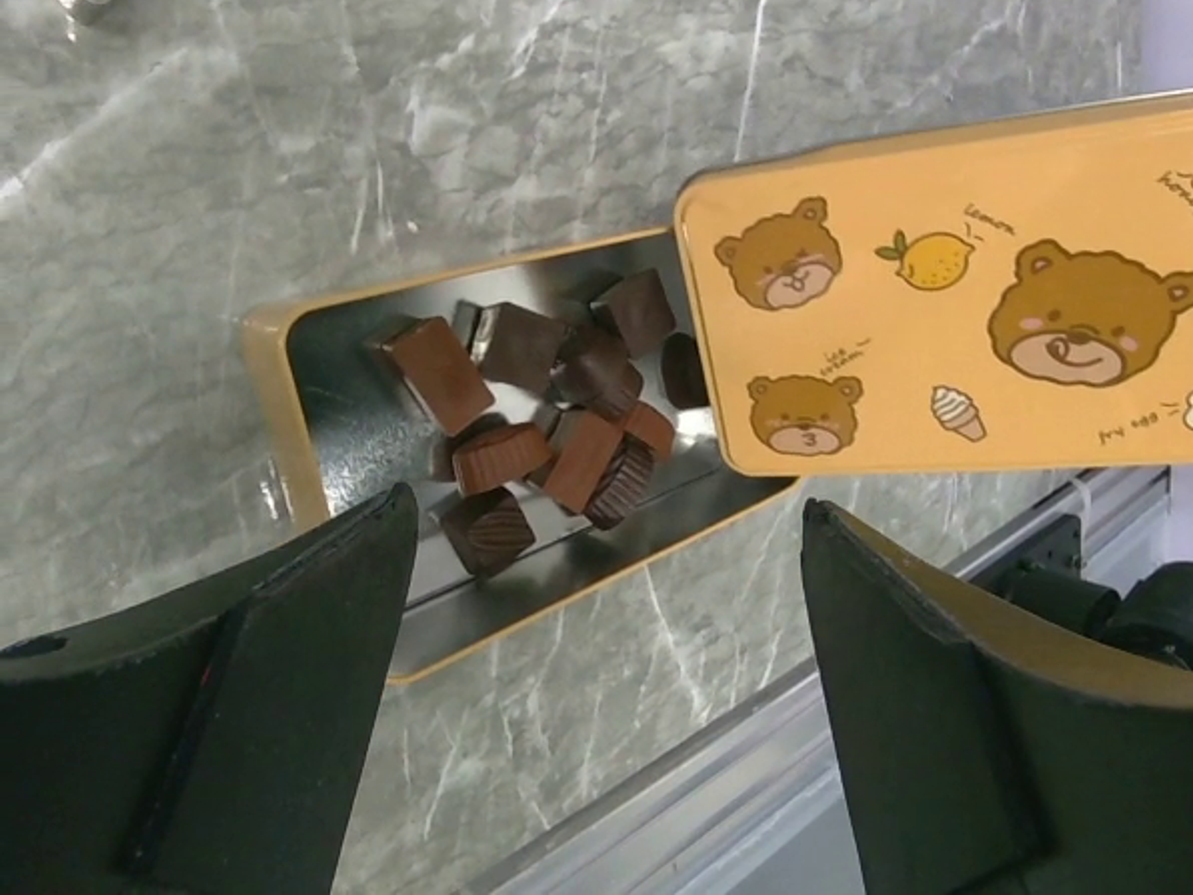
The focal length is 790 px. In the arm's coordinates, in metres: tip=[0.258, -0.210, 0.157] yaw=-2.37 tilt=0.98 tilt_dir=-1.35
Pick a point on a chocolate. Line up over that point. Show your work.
Chocolate: pixel (429, 355)
Spot straight below the gripper: (356, 437)
Gap right in the image ≈ 0.017 m
Gap up in the image ≈ 0.028 m
Image right, in the arm's axes = (cos(yaw), sin(yaw)) = (cos(-2.37), sin(-2.37)) = (-0.717, -0.697)
Image up, in the arm's axes = (-sin(yaw), cos(yaw)) = (0.697, -0.717)
Move = gap right · image right + gap up · image up = 0.017 · (-0.717, -0.697) + 0.028 · (0.697, -0.717) = (0.007, -0.032) m
Goal = tip + move = (0.258, -0.210) + (0.007, -0.032) = (0.265, -0.242) m
Distance to move = √(0.007² + (-0.032)²) = 0.033 m
Lined up already (within 0.02 m)? 0.033 ≥ 0.02, so no
